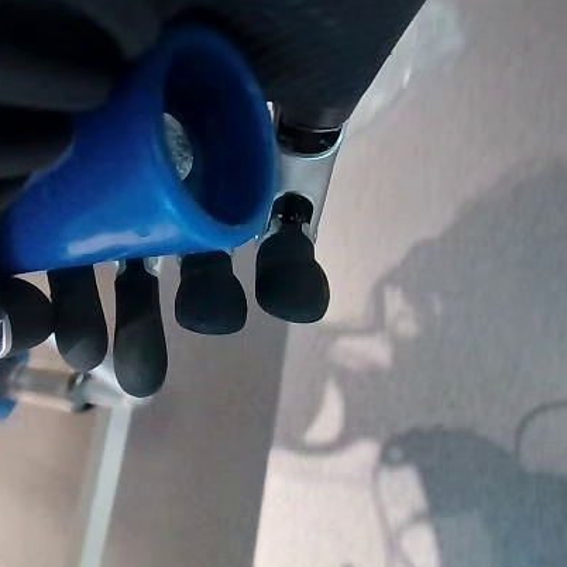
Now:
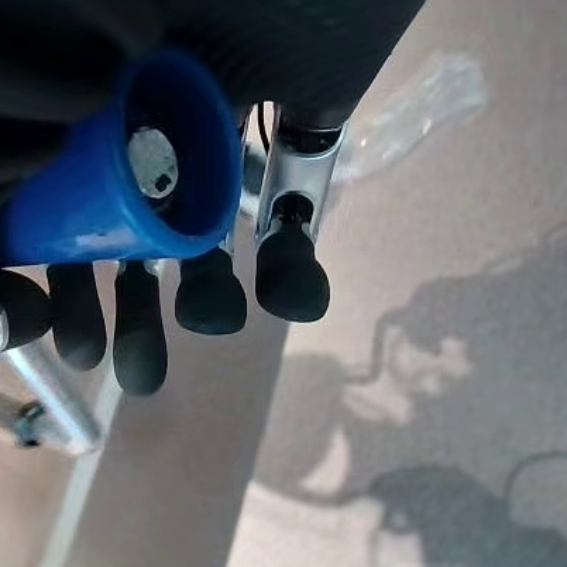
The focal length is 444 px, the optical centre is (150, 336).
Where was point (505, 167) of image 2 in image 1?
[484, 115]
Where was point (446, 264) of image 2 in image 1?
[437, 216]
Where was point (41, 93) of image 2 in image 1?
on the gripper
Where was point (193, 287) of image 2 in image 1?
on the gripper
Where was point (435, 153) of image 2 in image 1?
[414, 109]
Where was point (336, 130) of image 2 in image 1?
on the gripper
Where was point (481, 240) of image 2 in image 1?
[468, 189]
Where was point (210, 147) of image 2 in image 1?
moved
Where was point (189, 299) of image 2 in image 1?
on the gripper
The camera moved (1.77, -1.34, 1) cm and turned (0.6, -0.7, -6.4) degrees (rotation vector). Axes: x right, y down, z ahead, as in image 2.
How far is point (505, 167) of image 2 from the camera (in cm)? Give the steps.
Same point in image 1: (484, 115)
Lens distortion: small
Corrected for the turn = (484, 115) rotated by (-0.6, 0.7, 6.4) degrees = (513, 158)
Disparity in y = 158 - 167 = -9 px, too small to triangulate
Estimated depth ≈ 47.8 cm
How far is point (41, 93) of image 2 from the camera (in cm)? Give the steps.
Same point in image 1: it moves with the camera, so can't triangulate
Estimated depth ≈ 5.3 cm
